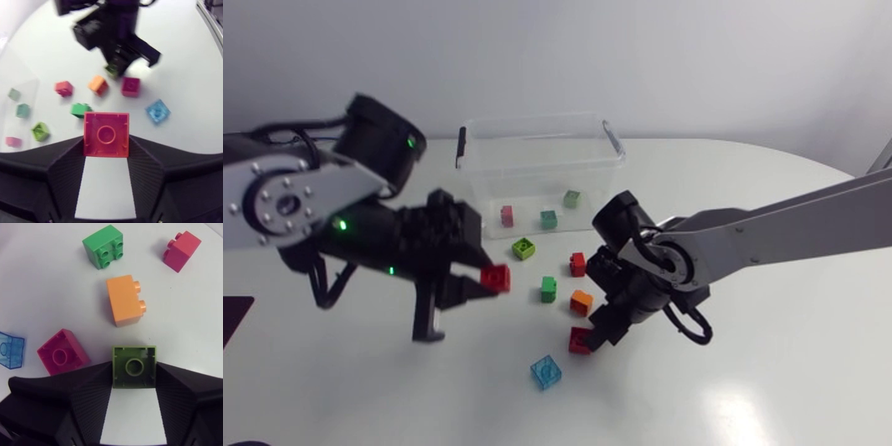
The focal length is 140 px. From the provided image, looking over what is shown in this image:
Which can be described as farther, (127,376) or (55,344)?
(55,344)

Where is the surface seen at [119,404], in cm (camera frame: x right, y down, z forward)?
(0.5, 6.4, 11.7)

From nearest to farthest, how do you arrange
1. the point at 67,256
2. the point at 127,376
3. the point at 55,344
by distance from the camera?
the point at 127,376, the point at 55,344, the point at 67,256

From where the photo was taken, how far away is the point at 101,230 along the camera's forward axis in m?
0.10

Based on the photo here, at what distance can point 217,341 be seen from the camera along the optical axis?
0.11 meters

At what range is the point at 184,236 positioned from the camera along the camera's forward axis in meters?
0.09

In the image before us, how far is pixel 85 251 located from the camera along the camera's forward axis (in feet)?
0.44

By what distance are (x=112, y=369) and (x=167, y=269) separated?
0.11 meters

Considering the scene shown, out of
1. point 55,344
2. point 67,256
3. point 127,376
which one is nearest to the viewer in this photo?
point 127,376

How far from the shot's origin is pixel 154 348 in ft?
0.31

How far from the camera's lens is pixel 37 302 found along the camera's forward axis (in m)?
0.13

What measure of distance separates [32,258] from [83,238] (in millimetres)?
71

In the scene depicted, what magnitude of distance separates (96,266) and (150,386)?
0.12 meters

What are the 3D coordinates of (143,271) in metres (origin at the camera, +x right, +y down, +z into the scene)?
(0.031, -0.063, 0.126)

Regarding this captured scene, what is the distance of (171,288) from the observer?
12.2 cm

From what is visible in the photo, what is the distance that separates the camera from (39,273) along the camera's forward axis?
13.8 cm

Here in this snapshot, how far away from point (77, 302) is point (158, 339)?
8.3 centimetres

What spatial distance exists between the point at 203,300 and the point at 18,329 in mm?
202

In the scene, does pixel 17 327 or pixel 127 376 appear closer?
pixel 127 376

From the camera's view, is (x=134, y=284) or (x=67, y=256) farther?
(x=67, y=256)

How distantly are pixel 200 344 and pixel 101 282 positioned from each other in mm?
113

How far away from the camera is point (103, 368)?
0.08 metres

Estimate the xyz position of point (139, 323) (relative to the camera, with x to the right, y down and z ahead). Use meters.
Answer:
(0.024, -0.010, 0.122)
